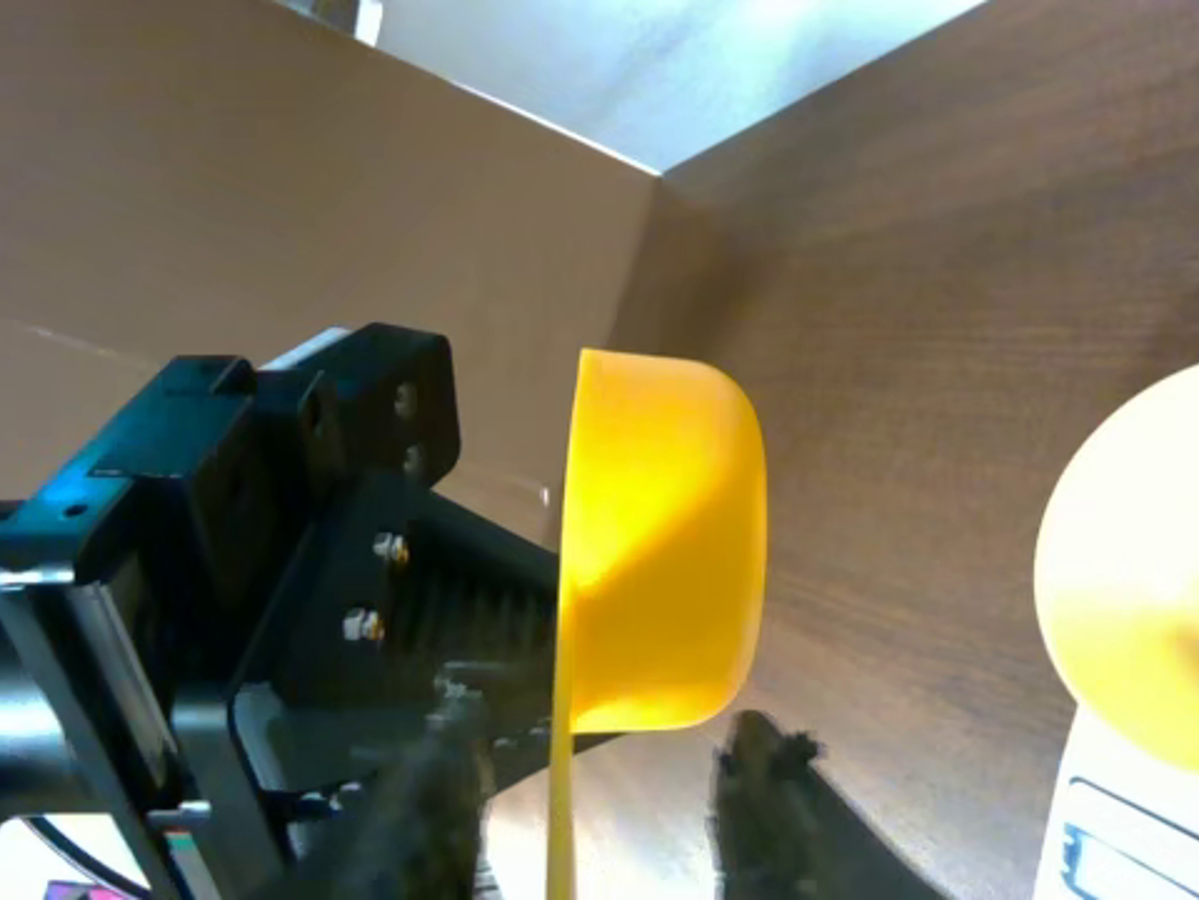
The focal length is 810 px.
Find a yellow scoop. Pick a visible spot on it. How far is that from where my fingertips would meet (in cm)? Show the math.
Where the fingertips would meet: pixel (608, 746), depth ≈ 9.5 cm
Yellow scoop: pixel (663, 513), depth ≈ 11.9 cm
Forward = object depth - fingertip depth = 11.9 - 9.5 = 2.4 cm
Right of the fingertips ≈ 0.8 cm
Down from the fingertips ≈ -2.5 cm
Straight-line distance = sqrt(forward^2 + right^2 + down^2) = sqrt(2.4^2 + 0.8^2 + (-2.5)^2) = 3.6 cm
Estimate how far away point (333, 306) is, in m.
0.89
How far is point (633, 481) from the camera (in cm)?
12.0
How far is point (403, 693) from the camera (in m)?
0.13
